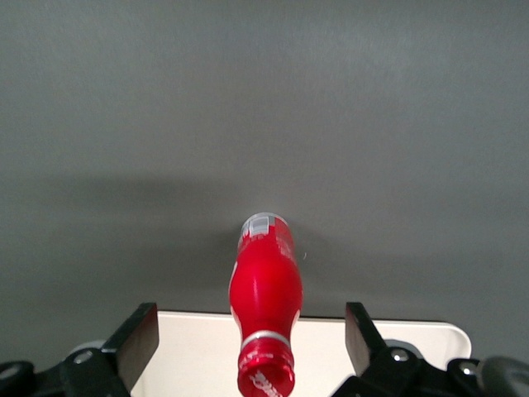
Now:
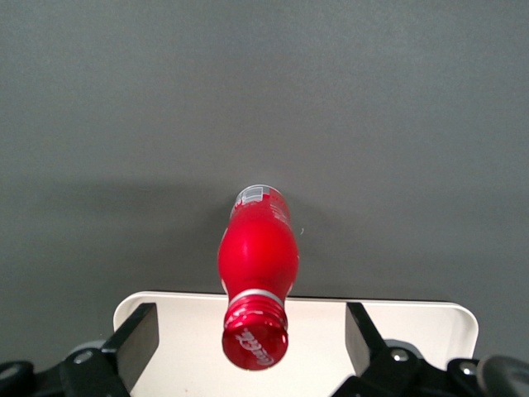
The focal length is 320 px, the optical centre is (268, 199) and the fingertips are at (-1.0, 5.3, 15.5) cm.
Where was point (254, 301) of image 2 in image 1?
[265, 344]
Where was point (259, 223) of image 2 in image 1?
[267, 260]
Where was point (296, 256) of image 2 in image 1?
[300, 292]
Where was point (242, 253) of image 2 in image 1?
[252, 293]
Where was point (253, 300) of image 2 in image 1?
[264, 343]
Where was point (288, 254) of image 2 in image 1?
[294, 292]
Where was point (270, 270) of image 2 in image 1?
[278, 311]
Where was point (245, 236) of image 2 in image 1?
[254, 274]
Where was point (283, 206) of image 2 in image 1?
[287, 236]
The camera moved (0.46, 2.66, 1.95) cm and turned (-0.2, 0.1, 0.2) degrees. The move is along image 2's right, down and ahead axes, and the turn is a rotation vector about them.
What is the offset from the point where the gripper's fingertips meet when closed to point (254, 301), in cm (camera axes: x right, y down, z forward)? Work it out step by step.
In image 1: (265, 344)
Lens distortion: small
With the camera's turn undone = (265, 344) rotated by (0.2, -0.1, -0.2) degrees = (265, 343)
Shift in y = 343 - 301 = 42 px
Pixels from centre = 343 - 199 = 144 px
Depth = (focal length * move down - pixels from centre * move ahead) / shift = (320 * 2.66 - 144 * 1.95) / 42 = (851.2 - 280.8) / 42 = 570.4 / 42 = 13.6 cm
Right of the camera = (x - centre x) * depth / focal length = (254 - 268) * 13.6 / 320 = -0.6 cm
Down from the camera = (y - centre y) * depth / focal length = (301 - 199) * 13.6 / 320 = 4.3 cm
From the fingertips = (right, down, depth) - fingertips = (-0.6, 4.3, 13.6) - (-1.0, 5.3, 15.5) = (0.4, -1.0, -1.9) cm
Would closing now pinch that exact spot? maybe
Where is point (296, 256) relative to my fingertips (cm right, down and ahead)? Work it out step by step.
In image 1: (300, 292)
Lens distortion: small
With the camera's turn undone = (300, 292) rotated by (0.2, -0.1, -0.2) degrees = (300, 291)
Shift in y = 291 - 256 = 35 px
Pixels from centre = 291 - 199 = 92 px
Depth = (focal length * move down - pixels from centre * move ahead) / shift = (320 * 2.66 - 92 * 1.95) / 35 = (851.2 - 179.4) / 35 = 671.8 / 35 = 19.2 cm
Right of the camera = (x - centre x) * depth / focal length = (296 - 268) * 19.2 / 320 = 1.7 cm
Down from the camera = (y - centre y) * depth / focal length = (256 - 199) * 19.2 / 320 = 3.4 cm
From the fingertips = (right, down, depth) - fingertips = (1.7, 3.4, 19.2) - (-1.0, 5.3, 15.5) = (2.7, -1.9, 3.7) cm
Would closing now pinch that exact spot? no
